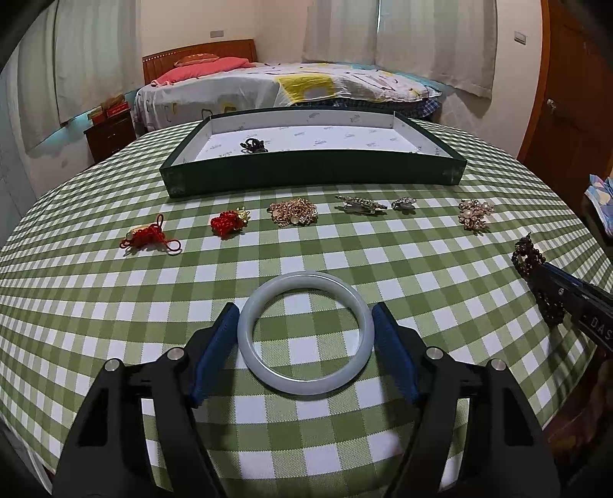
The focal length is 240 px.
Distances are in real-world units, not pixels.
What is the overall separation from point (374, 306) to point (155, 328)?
127mm

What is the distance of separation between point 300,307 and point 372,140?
0.951ft

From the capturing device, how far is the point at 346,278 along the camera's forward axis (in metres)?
0.144

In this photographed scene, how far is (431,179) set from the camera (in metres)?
0.231

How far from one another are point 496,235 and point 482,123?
168.1 cm

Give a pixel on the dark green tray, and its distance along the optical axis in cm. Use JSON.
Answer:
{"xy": [314, 177], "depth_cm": 21.6}

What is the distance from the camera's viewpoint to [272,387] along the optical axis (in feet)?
0.309

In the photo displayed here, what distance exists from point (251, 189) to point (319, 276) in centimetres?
12.5

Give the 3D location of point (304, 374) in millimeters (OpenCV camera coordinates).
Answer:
(-1, 62, 103)

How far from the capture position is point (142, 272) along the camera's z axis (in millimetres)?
143

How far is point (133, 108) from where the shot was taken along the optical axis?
1518 millimetres

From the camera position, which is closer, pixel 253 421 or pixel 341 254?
pixel 253 421

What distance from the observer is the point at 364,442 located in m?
0.077

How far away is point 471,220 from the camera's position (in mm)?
181

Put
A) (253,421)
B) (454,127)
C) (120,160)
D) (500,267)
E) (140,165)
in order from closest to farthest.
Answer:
1. (253,421)
2. (500,267)
3. (140,165)
4. (120,160)
5. (454,127)

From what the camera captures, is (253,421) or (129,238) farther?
(129,238)

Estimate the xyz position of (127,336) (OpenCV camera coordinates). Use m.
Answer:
(-0.110, 0.055, 0.106)

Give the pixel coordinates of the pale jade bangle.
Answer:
(305, 333)

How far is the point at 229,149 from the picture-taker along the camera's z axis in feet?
0.946
